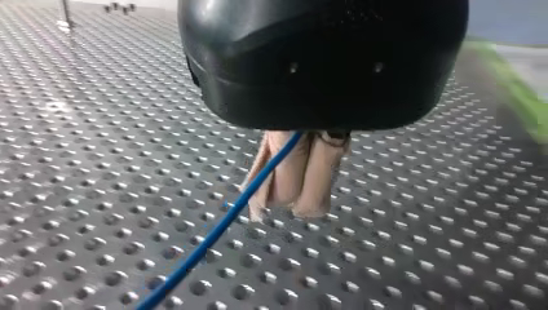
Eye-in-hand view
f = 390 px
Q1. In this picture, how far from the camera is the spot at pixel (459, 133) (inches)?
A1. 13.2 inches.

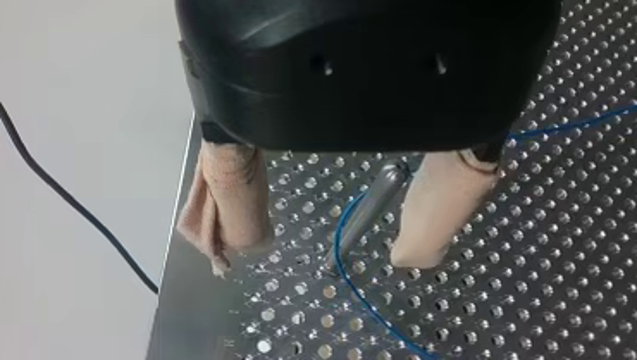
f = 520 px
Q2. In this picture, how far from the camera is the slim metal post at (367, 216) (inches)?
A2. 10.5 inches.

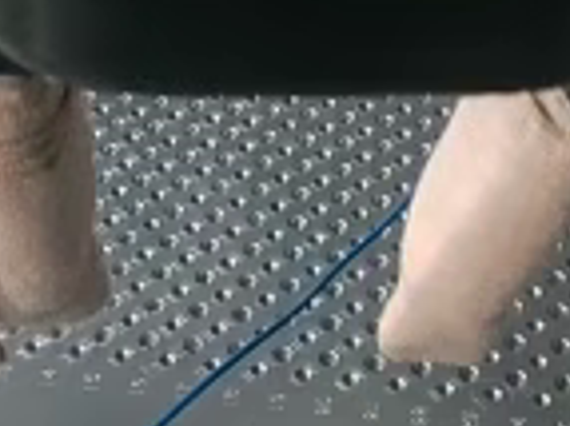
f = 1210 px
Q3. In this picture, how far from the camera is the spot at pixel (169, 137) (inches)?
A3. 24.6 inches.

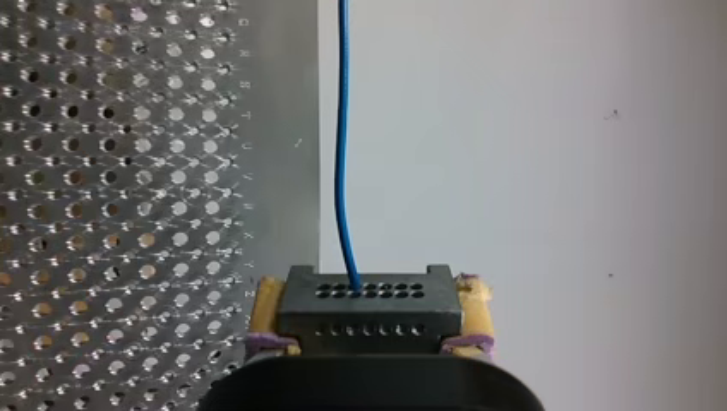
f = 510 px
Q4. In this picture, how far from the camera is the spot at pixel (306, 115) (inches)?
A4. 13.9 inches.

